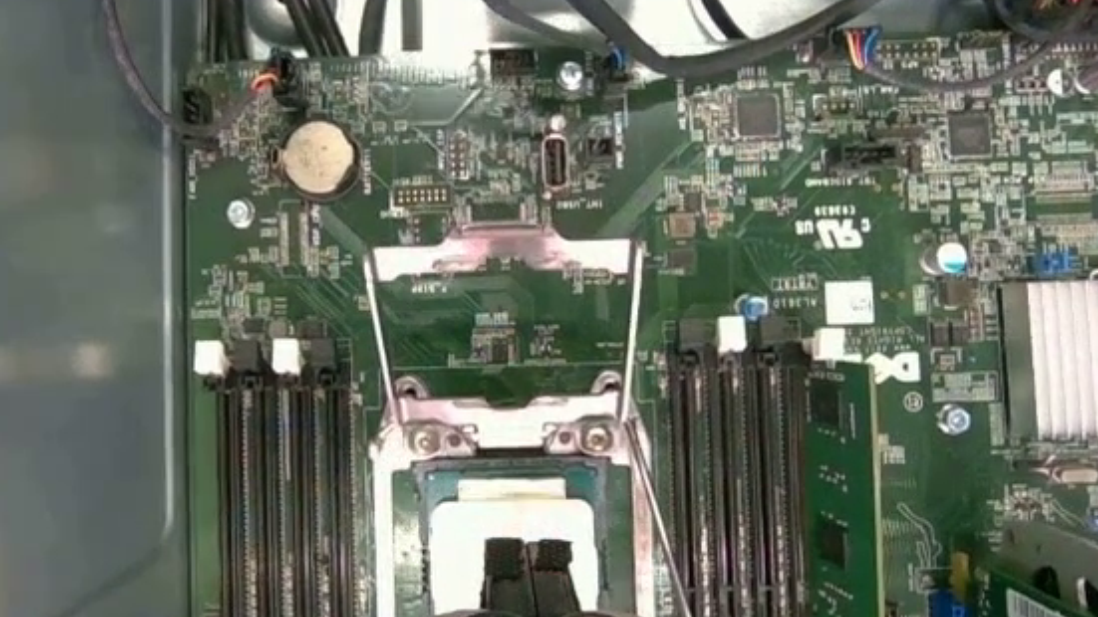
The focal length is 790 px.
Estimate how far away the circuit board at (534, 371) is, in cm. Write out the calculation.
Real span ≈ 21.7 cm
Endpoints: (194, 371), (1005, 371)
Span in the image = 1005 − 194 = 811 px
Depth = focal length × real span ÷ span in the image = 790 × 21.7 ÷ 811 = 21.1 cm
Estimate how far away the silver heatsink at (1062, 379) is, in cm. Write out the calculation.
Real span ≈ 4.1 cm
Endpoints: (1062, 281), (1062, 438)
Span in the image = 438 − 281 = 157 px
Depth = focal length × real span ÷ span in the image = 790 × 4.1 ÷ 157 = 20.6 cm
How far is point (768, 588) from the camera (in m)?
0.210
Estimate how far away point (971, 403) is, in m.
0.213
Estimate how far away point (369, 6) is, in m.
0.237
